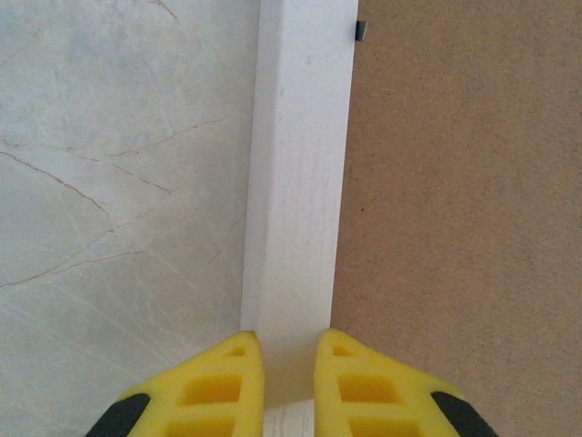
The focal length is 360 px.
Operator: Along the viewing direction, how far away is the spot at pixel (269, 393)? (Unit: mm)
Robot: Depth: 67 mm.
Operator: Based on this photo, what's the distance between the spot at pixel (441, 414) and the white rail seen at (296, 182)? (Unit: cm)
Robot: That's roughly 5.6 cm.
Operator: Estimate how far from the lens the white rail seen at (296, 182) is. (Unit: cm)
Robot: That's 8.8 cm.
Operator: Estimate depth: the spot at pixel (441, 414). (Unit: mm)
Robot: Approximately 56 mm.
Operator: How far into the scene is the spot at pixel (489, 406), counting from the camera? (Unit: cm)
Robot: 14.6 cm or so.
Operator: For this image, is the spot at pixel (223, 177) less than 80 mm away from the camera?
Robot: no
